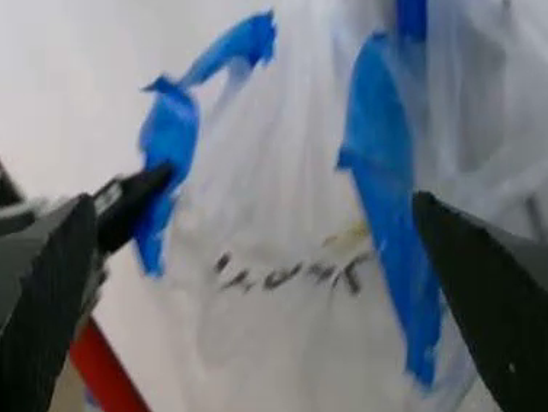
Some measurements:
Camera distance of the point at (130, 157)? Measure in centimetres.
67.7 cm
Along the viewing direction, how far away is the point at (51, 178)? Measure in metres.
0.808 m
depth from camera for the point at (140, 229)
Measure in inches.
12.3 in
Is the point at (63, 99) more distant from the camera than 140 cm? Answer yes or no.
No
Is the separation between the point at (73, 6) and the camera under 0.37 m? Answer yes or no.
No
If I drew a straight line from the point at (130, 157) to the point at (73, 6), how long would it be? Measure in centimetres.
17.5 cm
